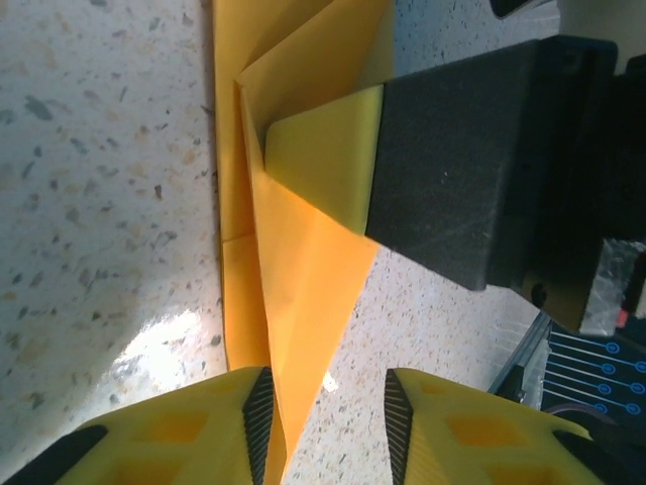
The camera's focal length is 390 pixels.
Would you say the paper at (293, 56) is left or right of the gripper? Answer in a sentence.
The paper at (293, 56) lies to the gripper's left.
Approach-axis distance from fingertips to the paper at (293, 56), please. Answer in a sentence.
Along where the gripper points, the separation between its tips and the paper at (293, 56) is 0.067 m.
